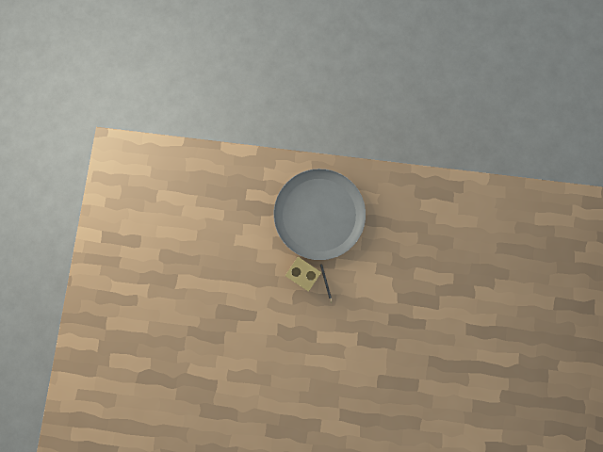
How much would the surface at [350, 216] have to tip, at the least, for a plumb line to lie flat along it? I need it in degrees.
90
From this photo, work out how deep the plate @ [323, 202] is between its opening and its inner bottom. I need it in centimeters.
2.1
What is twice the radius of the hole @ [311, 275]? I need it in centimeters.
2.4
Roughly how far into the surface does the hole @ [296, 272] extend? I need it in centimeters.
2.2
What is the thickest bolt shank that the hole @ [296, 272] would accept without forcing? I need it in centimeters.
2.4
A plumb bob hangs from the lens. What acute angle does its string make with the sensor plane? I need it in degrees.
85
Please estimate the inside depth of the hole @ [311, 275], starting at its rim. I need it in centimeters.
1.7
